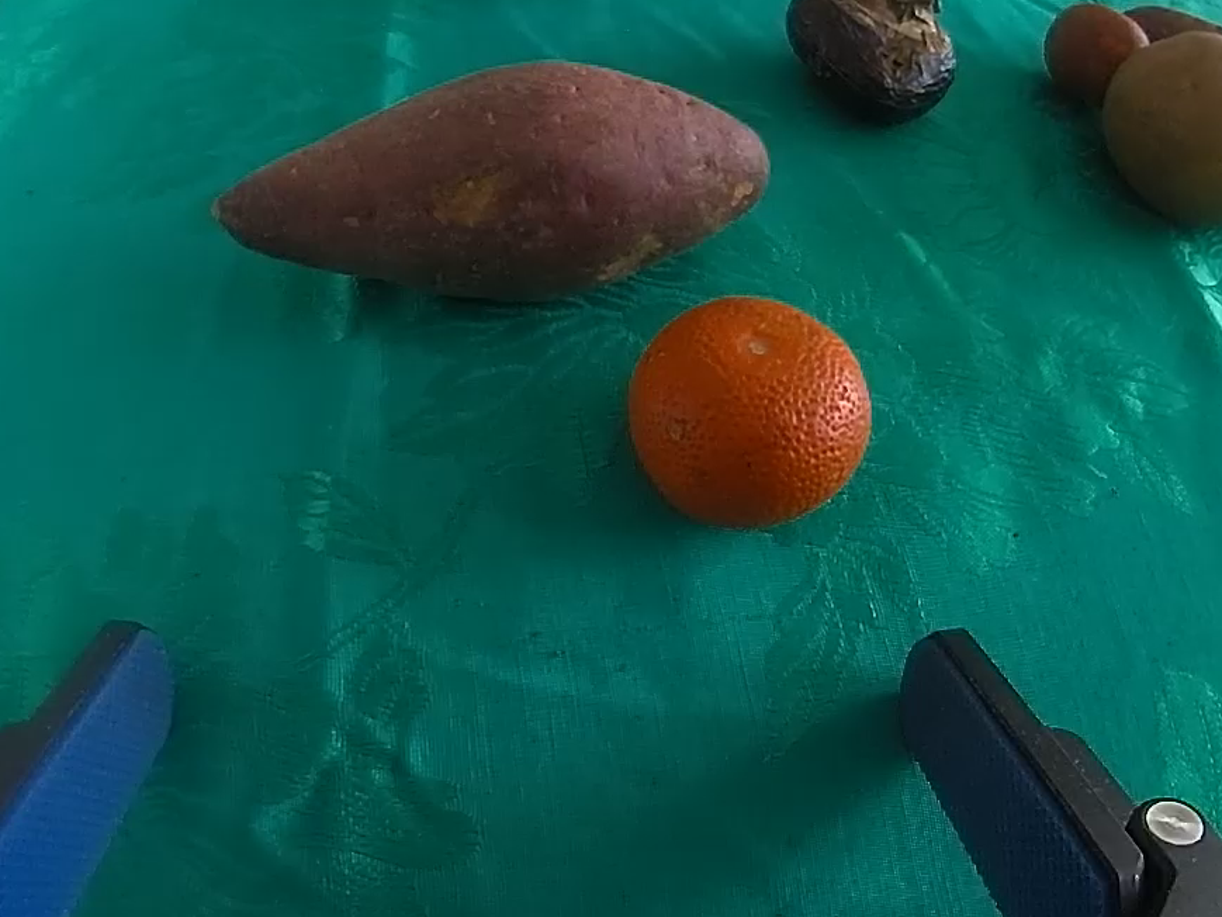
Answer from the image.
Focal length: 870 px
Q1. How long is the large sweet potato at (511, 182) at its longest point?
A1. ~8.3 centimeters.

Q2. Quick check: width of the small round orange tangerine at (753, 411)?
A2. ~3.3 centimeters.

Q3. the large sweet potato at (511, 182) how wide
A3. ~3.6 centimeters.

Q4. In this image, which is closer: the large sweet potato at (511, 182) or the dark round fruit at (1089, 37)?
A4. The large sweet potato.

Q5. i need the depth for the small round orange tangerine at (753, 411)
A5. ~11.0 centimeters.

